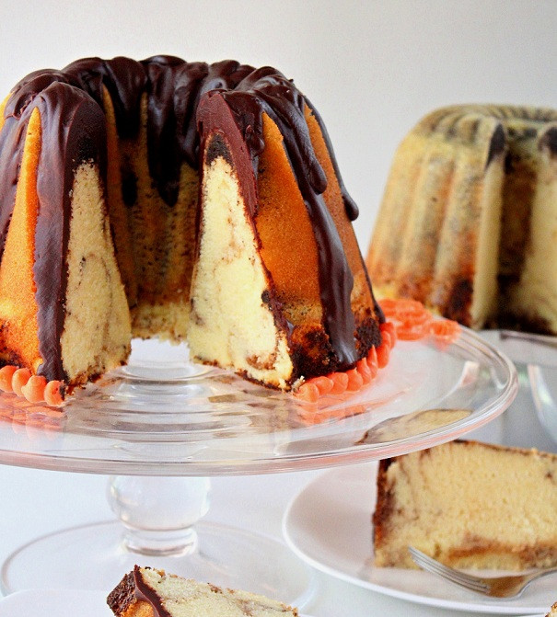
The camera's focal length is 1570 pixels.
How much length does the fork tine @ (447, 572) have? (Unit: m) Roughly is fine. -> 0.04
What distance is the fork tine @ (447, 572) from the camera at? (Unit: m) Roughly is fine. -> 0.78
